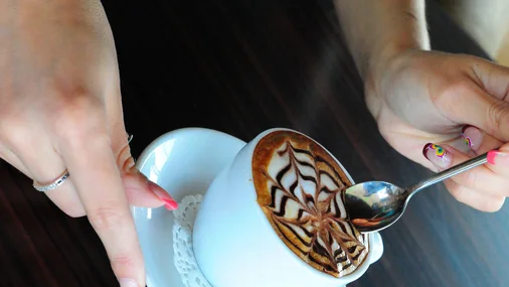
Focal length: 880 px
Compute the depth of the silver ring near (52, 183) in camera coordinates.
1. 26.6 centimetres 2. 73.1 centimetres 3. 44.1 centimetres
3
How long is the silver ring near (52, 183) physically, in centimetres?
1.8 centimetres.
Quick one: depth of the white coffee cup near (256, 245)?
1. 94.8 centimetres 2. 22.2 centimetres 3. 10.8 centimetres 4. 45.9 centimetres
4
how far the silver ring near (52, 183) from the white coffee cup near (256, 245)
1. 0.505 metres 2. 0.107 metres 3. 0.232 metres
2
